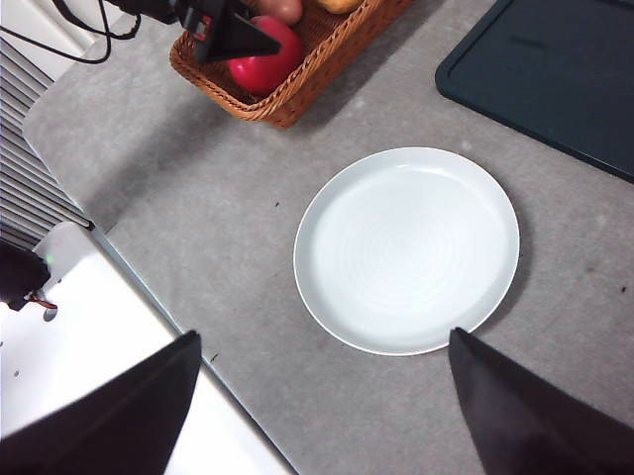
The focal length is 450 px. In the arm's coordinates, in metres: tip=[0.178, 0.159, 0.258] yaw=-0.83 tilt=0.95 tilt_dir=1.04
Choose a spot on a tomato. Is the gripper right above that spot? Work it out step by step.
Tomato: pixel (263, 59)
Going straight down, the gripper lands at: (449, 435)
Gap right in the image ≈ -0.128 m
Gap up in the image ≈ 0.341 m
Image right, in the arm's axes = (cos(yaw), sin(yaw)) = (cos(-0.83), sin(-0.83)) = (0.675, -0.738)
Image up, in the arm's axes = (-sin(yaw), cos(yaw)) = (0.738, 0.675)
Move = gap right * image right + gap up * image up = -0.128 * (0.675, -0.738) + 0.341 * (0.738, 0.675) = (0.165, 0.325) m
Goal = tip + move = (0.178, 0.159) + (0.165, 0.325) = (0.343, 0.484) m
Length of the move = sqrt(0.165^2 + 0.325^2) = 0.364 m
Lined up (within 0.02 m)? 0.364 >= 0.02, so no
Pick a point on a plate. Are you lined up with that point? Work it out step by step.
Plate: pixel (406, 248)
Going straight down, the gripper lands at: (449, 435)
Gap right in the image ≈ -0.015 m
Gap up in the image ≈ 0.144 m
Image right, in the arm's axes = (cos(yaw), sin(yaw)) = (cos(-0.83), sin(-0.83)) = (0.675, -0.738)
Image up, in the arm's axes = (-sin(yaw), cos(yaw)) = (0.738, 0.675)
Move = gap right * image right + gap up * image up = -0.015 * (0.675, -0.738) + 0.144 * (0.738, 0.675) = (0.096, 0.108) m
Goal = tip + move = (0.178, 0.159) + (0.096, 0.108) = (0.274, 0.267) m
Length of the move = sqrt(0.096^2 + 0.108^2) = 0.144 m
Lined up (within 0.02 m)? 0.144 >= 0.02, so no
